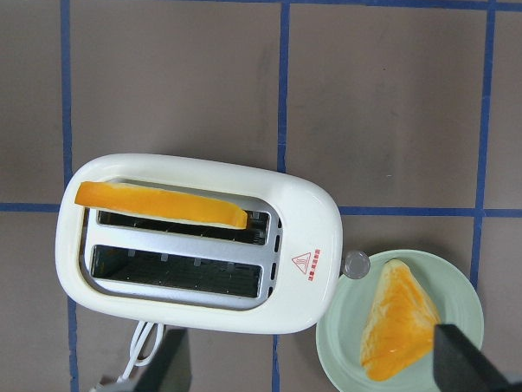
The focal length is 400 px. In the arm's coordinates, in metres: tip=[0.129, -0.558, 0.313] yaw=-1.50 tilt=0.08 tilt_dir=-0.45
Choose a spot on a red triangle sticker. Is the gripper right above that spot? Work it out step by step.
Red triangle sticker: pixel (303, 260)
Spot straight below the gripper: (287, 255)
Offset right in the picture ≈ 0.013 m
Offset up in the picture ≈ -0.004 m
Picture right, in the arm's axes = (cos(yaw), sin(yaw)) = (cos(-1.50), sin(-1.50)) = (0.071, -0.997)
Picture up, in the arm's axes = (-sin(yaw), cos(yaw)) = (0.997, 0.071)
Move = offset right × picture right + offset up × picture up = 0.013 × (0.071, -0.997) + (-0.004) × (0.997, 0.071) = (-0.003, -0.013) m
Goal = tip + move = (0.129, -0.558) + (-0.003, -0.013) = (0.126, -0.571) m
Length of the move = √((-0.003)² + (-0.013)²) = 0.013 m
Lined up (within 0.02 m)? 0.013 < 0.02, so yes
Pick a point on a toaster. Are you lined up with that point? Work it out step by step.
Toaster: pixel (264, 277)
Spot straight below the gripper: (287, 255)
Offset right in the picture ≈ -0.018 m
Offset up in the picture ≈ -0.018 m
Picture right, in the arm's axes = (cos(yaw), sin(yaw)) = (cos(-1.50), sin(-1.50)) = (0.071, -0.997)
Picture up, in the arm's axes = (-sin(yaw), cos(yaw)) = (0.997, 0.071)
Move = offset right × picture right + offset up × picture up = -0.018 × (0.071, -0.997) + (-0.018) × (0.997, 0.071) = (-0.019, 0.017) m
Goal = tip + move = (0.129, -0.558) + (-0.019, 0.017) = (0.110, -0.541) m
Length of the move = √((-0.019)² + 0.017²) = 0.025 m
Lined up (within 0.02 m)? 0.025 ≥ 0.02, so no
